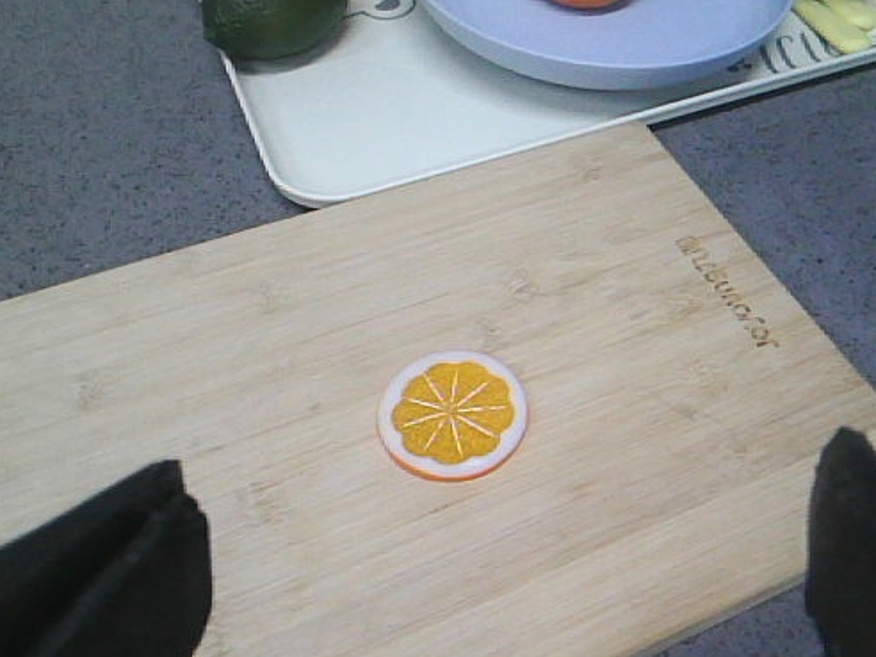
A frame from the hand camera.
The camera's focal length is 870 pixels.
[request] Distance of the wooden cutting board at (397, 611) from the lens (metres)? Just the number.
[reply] 0.29
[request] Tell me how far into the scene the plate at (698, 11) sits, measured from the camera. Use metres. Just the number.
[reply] 0.54
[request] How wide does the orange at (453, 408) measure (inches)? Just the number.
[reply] 2
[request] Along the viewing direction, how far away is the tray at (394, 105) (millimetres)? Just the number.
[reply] 475
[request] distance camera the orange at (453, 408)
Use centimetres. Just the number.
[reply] 33
